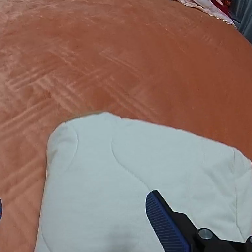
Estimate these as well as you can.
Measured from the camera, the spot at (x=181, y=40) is 65.9 centimetres away.
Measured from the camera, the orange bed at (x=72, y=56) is 43.5 centimetres away.
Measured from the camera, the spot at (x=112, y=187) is 18.1 centimetres away.
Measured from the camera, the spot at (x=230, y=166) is 21.3 centimetres away.
